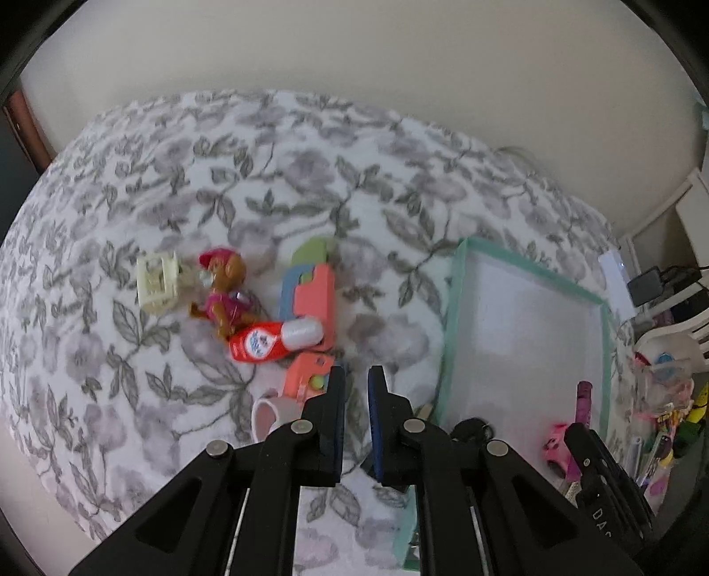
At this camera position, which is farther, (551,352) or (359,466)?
(551,352)

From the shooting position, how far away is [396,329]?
0.224m

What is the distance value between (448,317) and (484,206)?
16.2 centimetres

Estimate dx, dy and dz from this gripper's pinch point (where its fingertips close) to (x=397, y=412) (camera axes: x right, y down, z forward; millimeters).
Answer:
(16, 3, -41)

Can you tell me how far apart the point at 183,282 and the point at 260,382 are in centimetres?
11.0

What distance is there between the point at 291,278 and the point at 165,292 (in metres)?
0.110

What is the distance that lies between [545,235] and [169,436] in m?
0.472

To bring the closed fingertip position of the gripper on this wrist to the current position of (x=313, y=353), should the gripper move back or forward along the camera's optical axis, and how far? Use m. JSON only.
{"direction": "forward", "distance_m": 0.058}

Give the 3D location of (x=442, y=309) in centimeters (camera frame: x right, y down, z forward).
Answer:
(8.0, 0.4, 23.5)

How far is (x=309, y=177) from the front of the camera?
27.0 cm

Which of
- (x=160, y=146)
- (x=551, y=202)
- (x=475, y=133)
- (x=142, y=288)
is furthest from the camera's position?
(x=475, y=133)

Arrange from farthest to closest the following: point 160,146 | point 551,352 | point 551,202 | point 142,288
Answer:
point 551,202 > point 160,146 > point 551,352 > point 142,288

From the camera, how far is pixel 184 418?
17.6 cm

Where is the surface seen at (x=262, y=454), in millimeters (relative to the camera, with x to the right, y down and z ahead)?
(-25, 40, 63)

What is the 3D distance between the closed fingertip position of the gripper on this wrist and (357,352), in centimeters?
8.3

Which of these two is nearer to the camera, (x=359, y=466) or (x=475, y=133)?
(x=359, y=466)

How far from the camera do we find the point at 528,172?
34.0 centimetres

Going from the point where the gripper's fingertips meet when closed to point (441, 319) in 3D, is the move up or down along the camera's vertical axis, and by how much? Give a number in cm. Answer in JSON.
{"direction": "up", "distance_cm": 2.2}

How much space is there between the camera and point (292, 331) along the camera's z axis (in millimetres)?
168

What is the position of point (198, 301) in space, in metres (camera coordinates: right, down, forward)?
(-0.135, -0.003, 0.211)

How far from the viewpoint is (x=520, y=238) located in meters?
0.281

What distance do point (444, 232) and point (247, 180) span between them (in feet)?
0.718

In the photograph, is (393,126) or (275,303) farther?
(393,126)

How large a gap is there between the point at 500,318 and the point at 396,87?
0.374 meters

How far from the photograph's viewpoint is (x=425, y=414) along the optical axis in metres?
0.201

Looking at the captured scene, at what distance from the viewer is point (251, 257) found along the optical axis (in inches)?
9.09

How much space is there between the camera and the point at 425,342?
0.731ft
